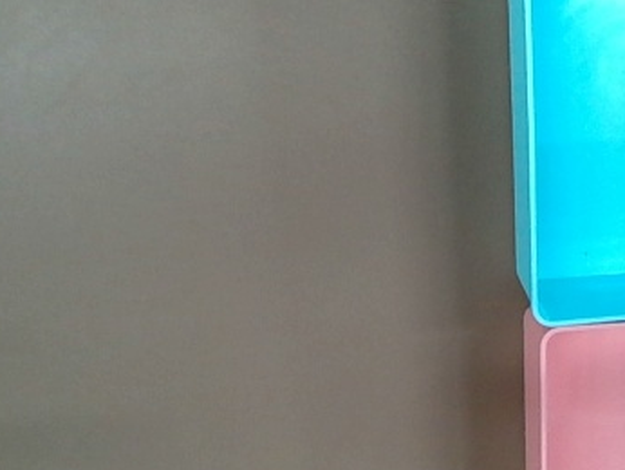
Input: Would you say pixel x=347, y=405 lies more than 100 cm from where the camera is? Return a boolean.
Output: false
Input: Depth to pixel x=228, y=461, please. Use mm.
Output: 622
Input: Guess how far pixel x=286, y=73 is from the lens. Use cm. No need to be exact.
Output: 57
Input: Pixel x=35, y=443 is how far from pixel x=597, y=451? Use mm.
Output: 504
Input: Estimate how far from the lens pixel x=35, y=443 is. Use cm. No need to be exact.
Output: 63
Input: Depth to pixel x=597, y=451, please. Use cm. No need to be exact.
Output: 59
